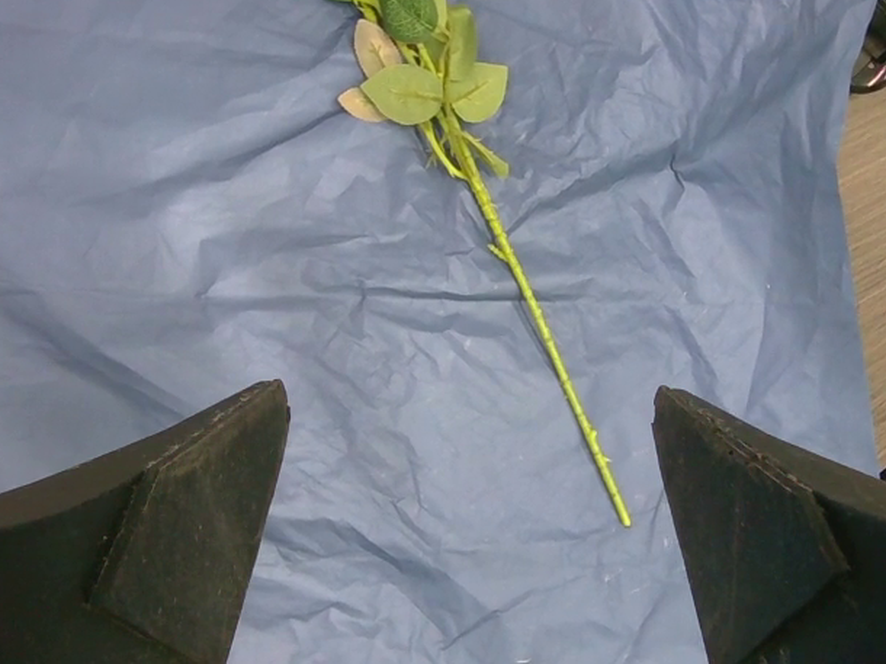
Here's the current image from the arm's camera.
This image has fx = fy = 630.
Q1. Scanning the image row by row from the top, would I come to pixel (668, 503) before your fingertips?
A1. no

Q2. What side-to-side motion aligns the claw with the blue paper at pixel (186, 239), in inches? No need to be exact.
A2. left: 6 inches

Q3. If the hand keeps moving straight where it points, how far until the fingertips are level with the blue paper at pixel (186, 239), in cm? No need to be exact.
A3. about 15 centimeters

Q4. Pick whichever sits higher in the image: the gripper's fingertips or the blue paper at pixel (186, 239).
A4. the blue paper at pixel (186, 239)

